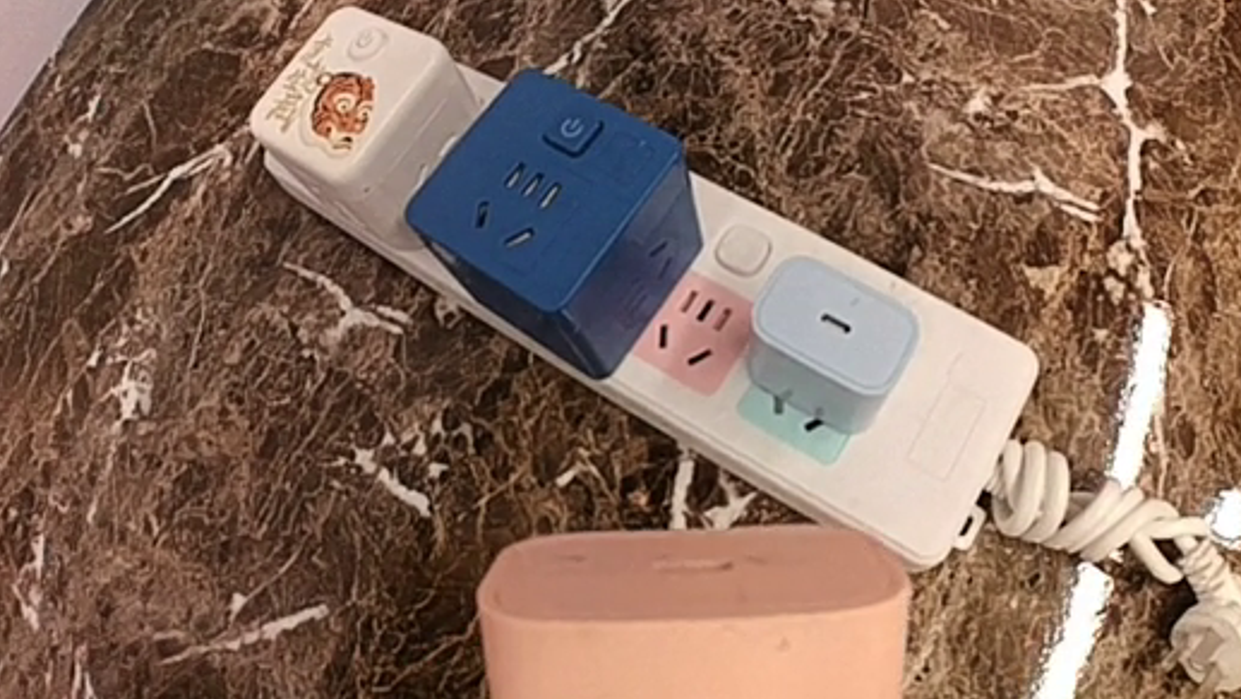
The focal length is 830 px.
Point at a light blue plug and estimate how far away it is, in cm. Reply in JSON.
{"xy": [836, 344], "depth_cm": 20.9}
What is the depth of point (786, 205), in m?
0.306
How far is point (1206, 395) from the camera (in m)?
0.263
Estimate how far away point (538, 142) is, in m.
0.220
